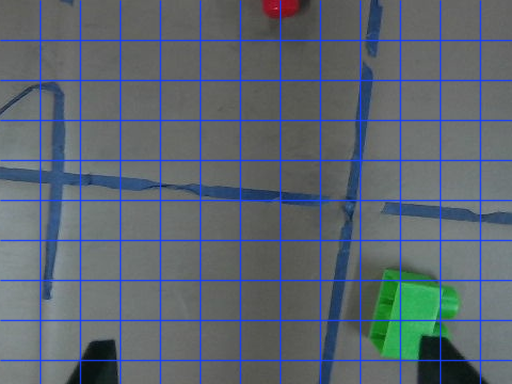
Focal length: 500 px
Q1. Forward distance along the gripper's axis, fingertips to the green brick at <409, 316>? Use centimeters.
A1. 22.1

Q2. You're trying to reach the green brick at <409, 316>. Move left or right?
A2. right

